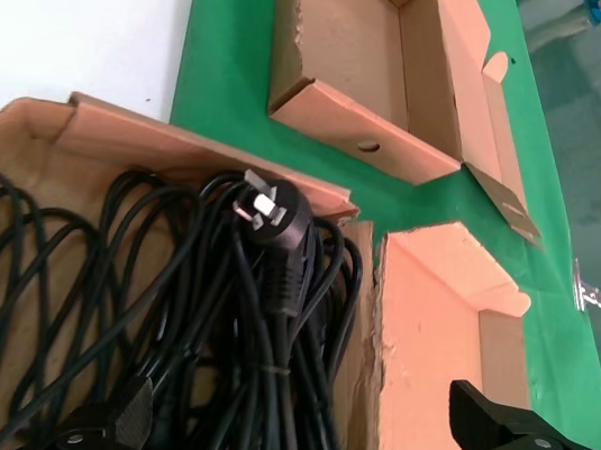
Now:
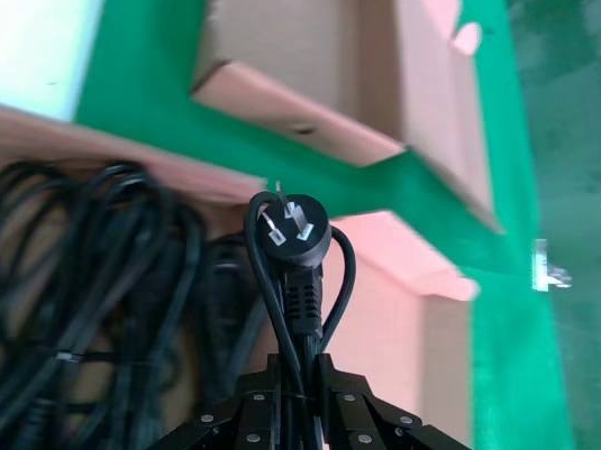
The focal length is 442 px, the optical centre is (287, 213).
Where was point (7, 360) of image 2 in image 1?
[127, 361]
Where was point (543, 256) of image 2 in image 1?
[578, 276]
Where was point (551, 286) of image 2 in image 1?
[587, 307]
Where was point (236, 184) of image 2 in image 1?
[323, 196]
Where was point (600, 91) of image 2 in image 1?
[596, 122]
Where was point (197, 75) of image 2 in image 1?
[278, 94]
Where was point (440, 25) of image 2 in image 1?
[474, 54]
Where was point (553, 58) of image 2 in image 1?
[550, 91]
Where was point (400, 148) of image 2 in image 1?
[459, 166]
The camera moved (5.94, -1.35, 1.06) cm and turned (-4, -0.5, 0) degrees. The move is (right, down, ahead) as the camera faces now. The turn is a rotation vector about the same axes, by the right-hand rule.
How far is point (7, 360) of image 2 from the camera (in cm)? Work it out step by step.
In image 1: (127, 361)
Lens distortion: small
Without the rotation = (127, 361) rotated by (4, 0.5, 0) degrees = (135, 327)
Parallax in x = 135 - 7 = 128 px
Pixels from centre = 135 - 287 = -152 px
Depth = (focal length · move right - pixels from centre · move ahead) / parallax = (442 · 5.94 - (-152) · 1.06) / 128 = (2625.48 - (-161.12)) / 128 = 2786.6 / 128 = 21.8 cm
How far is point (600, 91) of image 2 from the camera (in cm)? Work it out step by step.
In image 1: (596, 122)
Lens distortion: small
Without the rotation = (596, 122) rotated by (4, 0.5, 0) degrees = (607, 89)
Parallax in x = 607 - 600 = 7 px, too small to triangulate
Depth by eye ≈ 326.9 cm
